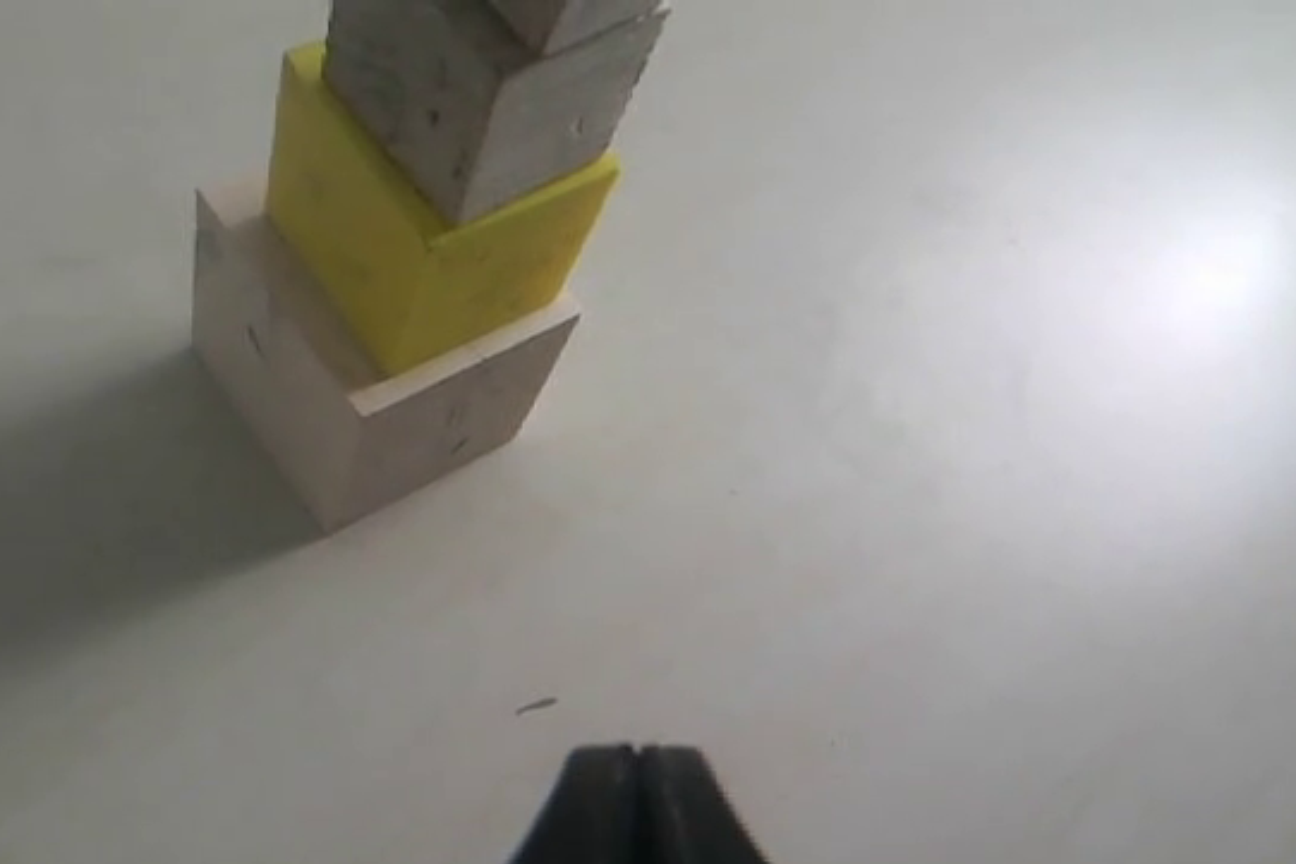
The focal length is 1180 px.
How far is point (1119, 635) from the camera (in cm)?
47.3
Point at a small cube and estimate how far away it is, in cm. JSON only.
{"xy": [482, 118], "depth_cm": 24.4}
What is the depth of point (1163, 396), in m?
0.54
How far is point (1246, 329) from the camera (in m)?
0.58
